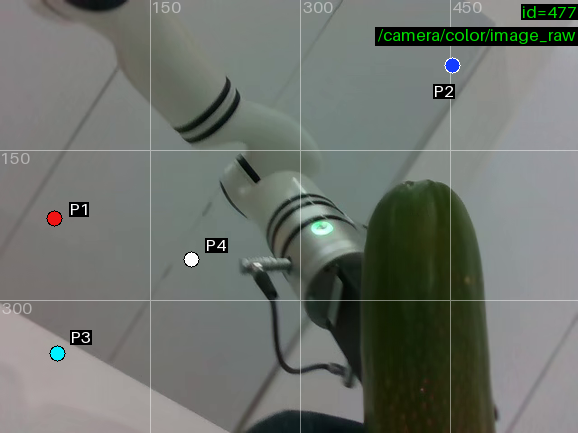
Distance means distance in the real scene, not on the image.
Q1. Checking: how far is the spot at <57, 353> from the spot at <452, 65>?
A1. Between the spot at <57, 353> and the spot at <452, 65>, the distance is 93.6 centimeters.

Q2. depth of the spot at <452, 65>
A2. The estimated depth of the spot at <452, 65> from the camera is 115.9 centimeters.

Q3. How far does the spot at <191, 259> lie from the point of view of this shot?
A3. The spot at <191, 259> sits 114.7 centimeters from the camera.

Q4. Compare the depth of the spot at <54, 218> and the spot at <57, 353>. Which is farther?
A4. Looking at the spot at <54, 218> and the spot at <57, 353>, the one further back is the spot at <54, 218>.

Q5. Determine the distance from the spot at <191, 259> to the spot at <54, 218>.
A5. The spot at <191, 259> and the spot at <54, 218> are 27.6 centimeters apart.

